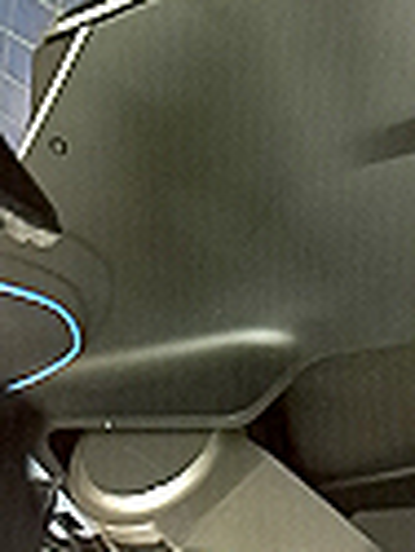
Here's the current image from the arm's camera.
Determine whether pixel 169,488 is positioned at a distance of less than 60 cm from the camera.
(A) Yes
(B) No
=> (A)
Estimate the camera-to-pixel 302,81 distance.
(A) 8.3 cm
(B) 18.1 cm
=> (B)
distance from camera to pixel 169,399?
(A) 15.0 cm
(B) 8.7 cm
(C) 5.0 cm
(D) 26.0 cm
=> (D)
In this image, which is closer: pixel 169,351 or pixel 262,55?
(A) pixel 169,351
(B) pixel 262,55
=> (B)
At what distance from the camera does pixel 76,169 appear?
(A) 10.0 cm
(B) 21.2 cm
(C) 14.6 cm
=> (B)
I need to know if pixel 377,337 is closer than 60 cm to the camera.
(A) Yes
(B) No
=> (A)
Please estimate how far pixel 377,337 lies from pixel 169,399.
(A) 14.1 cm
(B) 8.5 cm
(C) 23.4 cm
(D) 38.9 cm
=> (A)
